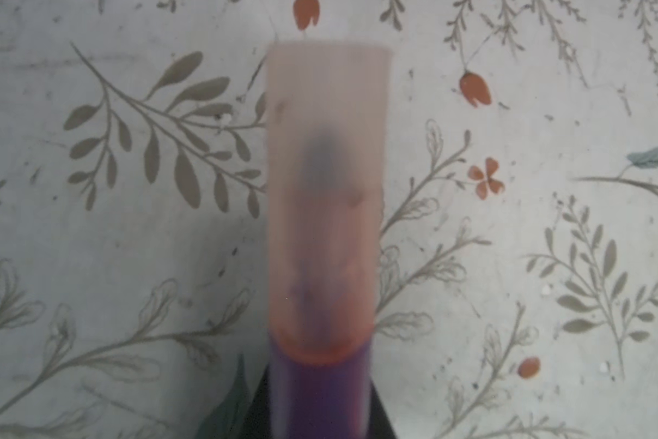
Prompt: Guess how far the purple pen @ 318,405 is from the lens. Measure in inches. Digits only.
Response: 3

